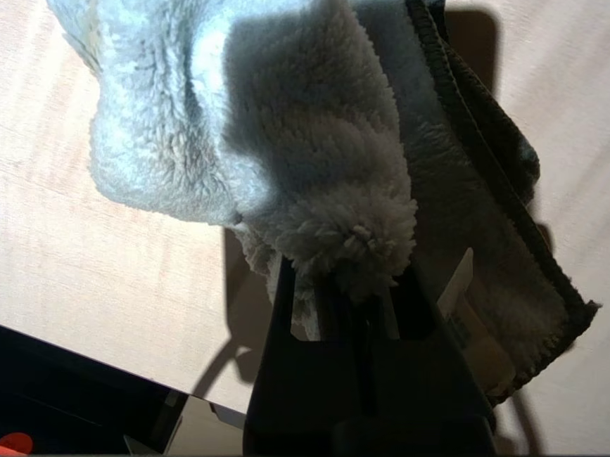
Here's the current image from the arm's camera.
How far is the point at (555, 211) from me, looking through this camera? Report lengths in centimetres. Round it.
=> 17
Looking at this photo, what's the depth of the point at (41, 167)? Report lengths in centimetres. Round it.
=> 17
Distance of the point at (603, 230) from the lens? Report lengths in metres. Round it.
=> 0.17
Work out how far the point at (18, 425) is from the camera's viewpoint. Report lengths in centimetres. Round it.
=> 31
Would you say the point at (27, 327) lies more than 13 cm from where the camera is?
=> yes
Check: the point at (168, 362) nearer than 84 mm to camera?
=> no
